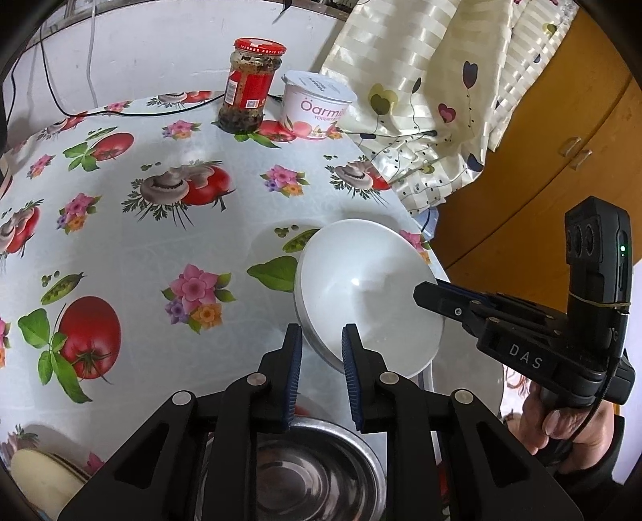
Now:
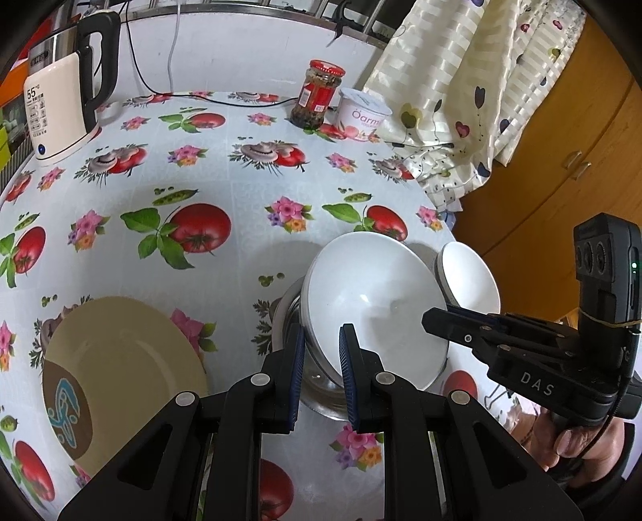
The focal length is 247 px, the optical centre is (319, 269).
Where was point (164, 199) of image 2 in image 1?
[51, 293]
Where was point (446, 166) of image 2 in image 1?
[429, 159]
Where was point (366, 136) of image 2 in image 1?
[323, 133]
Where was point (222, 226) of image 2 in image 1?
[111, 333]
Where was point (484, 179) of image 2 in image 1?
[475, 174]
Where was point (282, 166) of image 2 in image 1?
[193, 205]
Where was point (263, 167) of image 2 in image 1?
[166, 214]
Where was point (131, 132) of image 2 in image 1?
[33, 180]
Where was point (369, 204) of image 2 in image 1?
hidden
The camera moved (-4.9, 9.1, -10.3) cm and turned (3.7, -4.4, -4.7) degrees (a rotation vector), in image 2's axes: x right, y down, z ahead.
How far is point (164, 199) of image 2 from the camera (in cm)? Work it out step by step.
Match in image 1: (51, 293)
Lens distortion: too large to triangulate
Depth ≈ 23.5 cm
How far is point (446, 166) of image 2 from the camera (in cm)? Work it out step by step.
Match in image 1: (429, 159)
Lens distortion: too large to triangulate
Depth ≈ 58.7 cm
